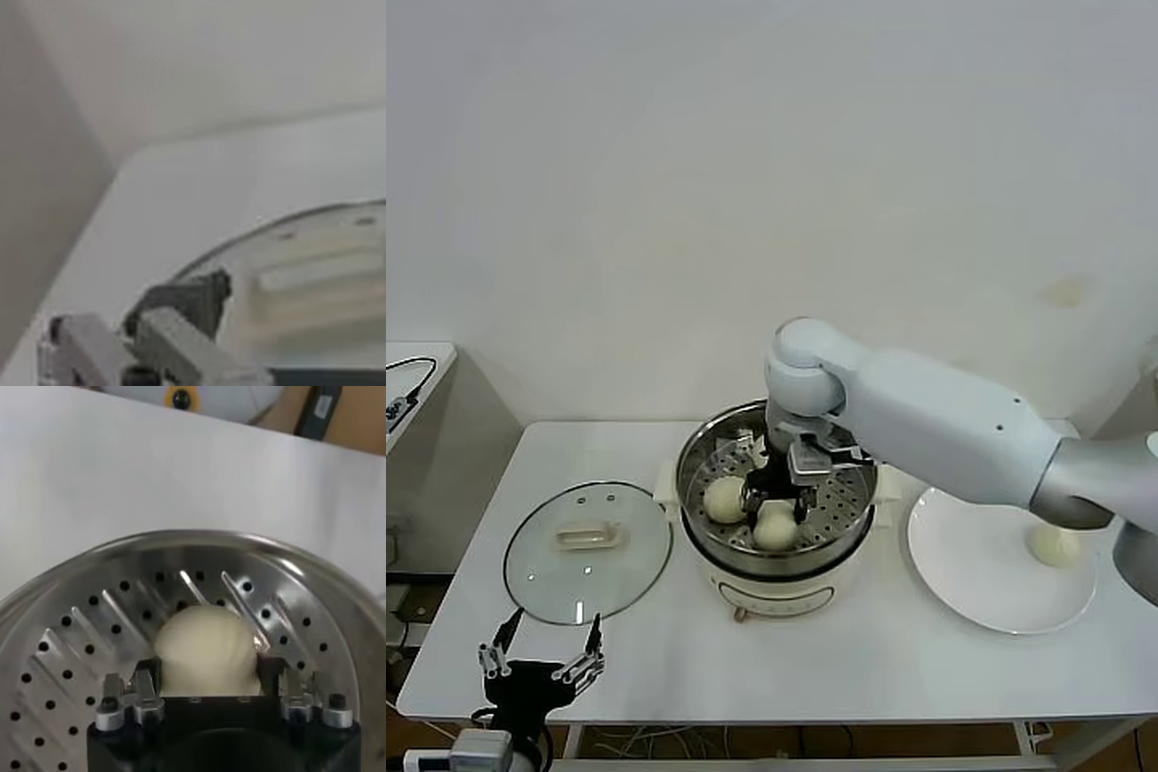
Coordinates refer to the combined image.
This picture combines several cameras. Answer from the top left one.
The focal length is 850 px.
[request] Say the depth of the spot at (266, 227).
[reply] around 61.8 cm
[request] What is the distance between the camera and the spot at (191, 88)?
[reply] around 77.8 cm
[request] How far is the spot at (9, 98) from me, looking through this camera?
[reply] around 82.2 cm
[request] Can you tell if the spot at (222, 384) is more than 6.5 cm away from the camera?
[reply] yes
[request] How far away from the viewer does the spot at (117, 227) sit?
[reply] around 69.0 cm
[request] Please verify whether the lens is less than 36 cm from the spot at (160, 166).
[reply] no
